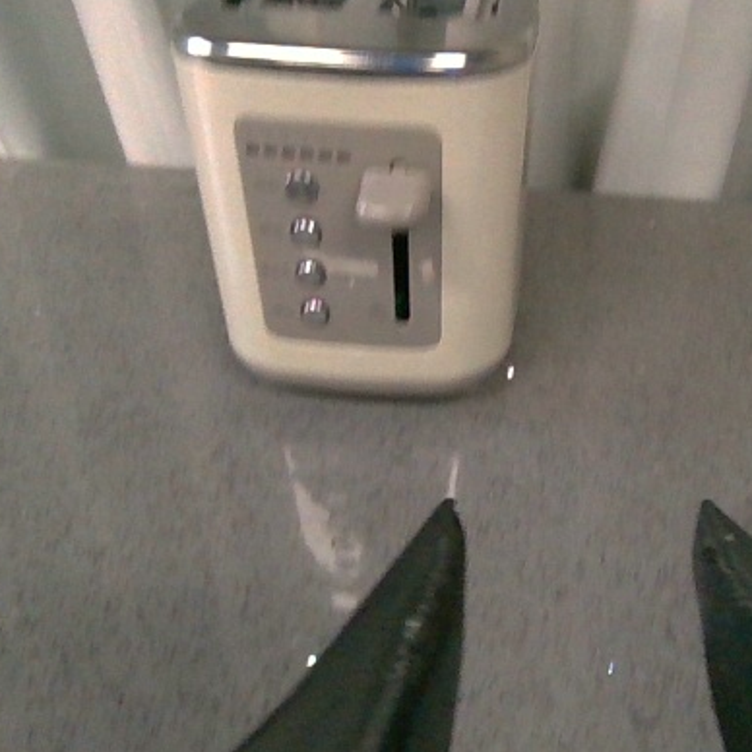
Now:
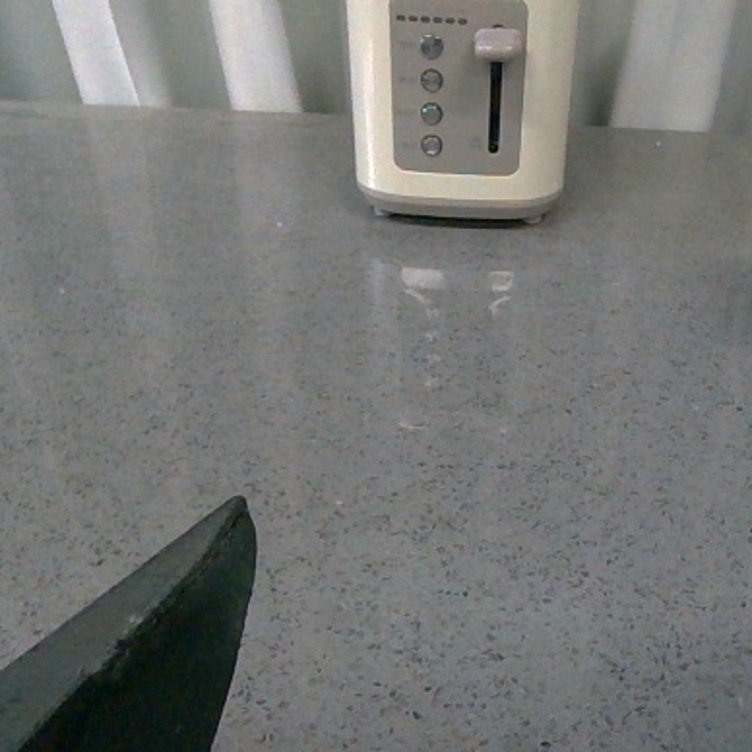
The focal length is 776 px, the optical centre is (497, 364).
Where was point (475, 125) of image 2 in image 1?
[374, 288]
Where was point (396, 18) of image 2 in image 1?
[246, 149]
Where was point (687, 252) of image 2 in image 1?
[676, 452]
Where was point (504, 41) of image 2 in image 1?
[403, 197]
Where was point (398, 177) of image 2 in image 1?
[271, 348]
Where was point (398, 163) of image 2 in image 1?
[270, 331]
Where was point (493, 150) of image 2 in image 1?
[402, 319]
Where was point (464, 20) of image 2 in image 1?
[346, 154]
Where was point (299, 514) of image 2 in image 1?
out of view
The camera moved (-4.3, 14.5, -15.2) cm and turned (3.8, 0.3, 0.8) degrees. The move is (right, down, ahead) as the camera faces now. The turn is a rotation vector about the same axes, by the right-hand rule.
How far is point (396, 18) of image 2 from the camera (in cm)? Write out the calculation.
In image 1: (246, 149)
Lens distortion: small
Without the rotation = (246, 149) rotated by (-3.8, -0.3, -0.8) degrees = (243, 207)
Shift in y = 207 − 18 = 189 px
Pixels from centre = 207 − 364 = -157 px
Depth = (focal length × move down − pixels from centre × move ahead) / shift = (776 × 14.5 − (-157) × (-15.2)) / 189 = (11252 − 2386.4) / 189 = 8865.6 / 189 = 46.9 cm
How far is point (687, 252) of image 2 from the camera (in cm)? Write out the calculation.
In image 1: (676, 452)
Lens distortion: small
Without the rotation = (676, 452) rotated by (-3.8, -0.3, -0.8) degrees = (675, 502)
Shift in y = 502 − 252 = 250 px
Pixels from centre = 502 − 364 = 138 px
Depth = (focal length × move down − pixels from centre × move ahead) / shift = (776 × 14.5 − 138 × (-15.2)) / 250 = (11252 − (-2097.6)) / 250 = 13349.6 / 250 = 53.4 cm
